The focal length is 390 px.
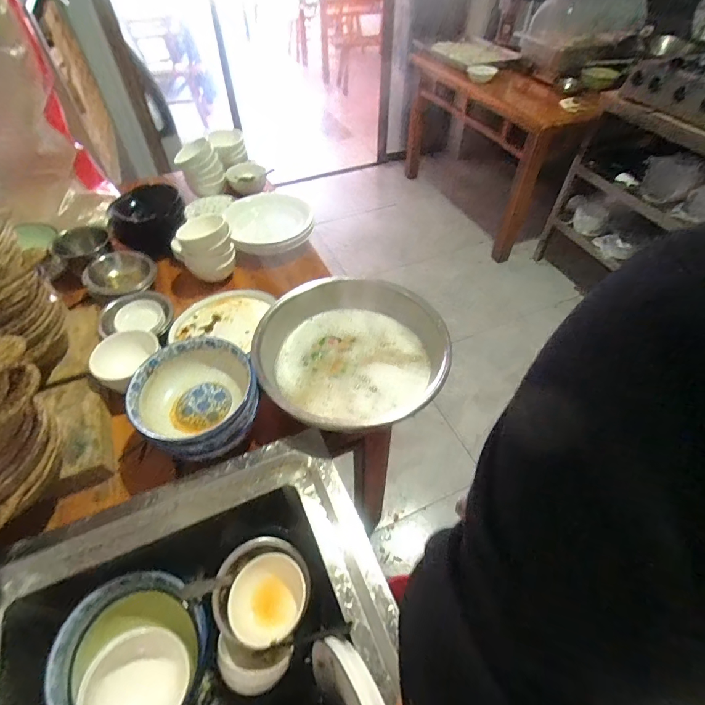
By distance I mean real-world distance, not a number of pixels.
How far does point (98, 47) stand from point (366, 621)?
237.5cm

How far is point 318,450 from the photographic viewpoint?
668 mm

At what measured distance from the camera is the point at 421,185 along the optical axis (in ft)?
8.715

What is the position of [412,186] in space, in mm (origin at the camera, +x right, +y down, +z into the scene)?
(398, -1099, 2607)

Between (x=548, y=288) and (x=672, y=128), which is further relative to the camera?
(x=548, y=288)

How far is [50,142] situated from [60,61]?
609mm

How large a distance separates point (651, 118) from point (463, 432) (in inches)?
53.56

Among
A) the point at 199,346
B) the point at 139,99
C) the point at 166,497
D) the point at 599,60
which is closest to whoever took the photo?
the point at 166,497

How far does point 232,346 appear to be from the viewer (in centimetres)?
68.8

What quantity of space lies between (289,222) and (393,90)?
1812 millimetres

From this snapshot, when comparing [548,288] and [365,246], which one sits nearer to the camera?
[548,288]

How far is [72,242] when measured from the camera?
96.4 centimetres

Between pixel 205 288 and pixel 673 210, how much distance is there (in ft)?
5.505

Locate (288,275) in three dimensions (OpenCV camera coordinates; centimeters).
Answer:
(-16.7, -20.1, 103.2)

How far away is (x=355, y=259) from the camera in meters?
2.166

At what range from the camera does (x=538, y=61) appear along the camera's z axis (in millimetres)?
2027

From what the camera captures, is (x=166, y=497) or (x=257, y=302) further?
(x=257, y=302)

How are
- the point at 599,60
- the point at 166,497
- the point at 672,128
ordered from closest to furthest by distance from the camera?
the point at 166,497 < the point at 672,128 < the point at 599,60

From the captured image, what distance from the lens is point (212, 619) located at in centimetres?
59.1

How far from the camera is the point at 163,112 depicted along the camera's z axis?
2.178 meters

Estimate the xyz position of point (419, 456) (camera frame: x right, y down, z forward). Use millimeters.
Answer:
(239, 371, 1409)

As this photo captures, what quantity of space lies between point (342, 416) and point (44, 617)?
0.528 m

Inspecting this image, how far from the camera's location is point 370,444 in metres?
0.926
